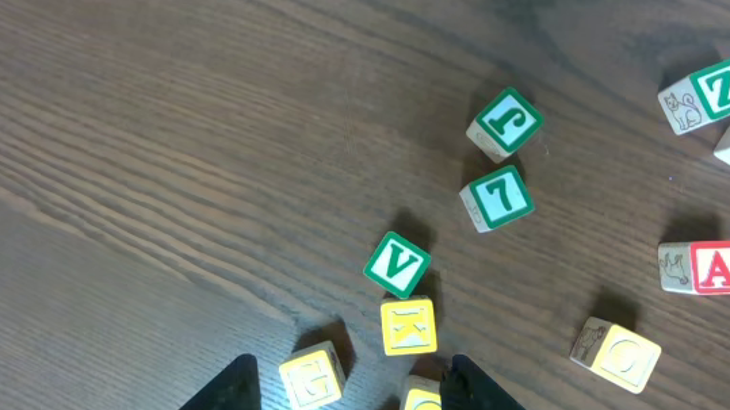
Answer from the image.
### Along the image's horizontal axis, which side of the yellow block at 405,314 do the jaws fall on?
Left

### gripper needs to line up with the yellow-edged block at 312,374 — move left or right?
Left

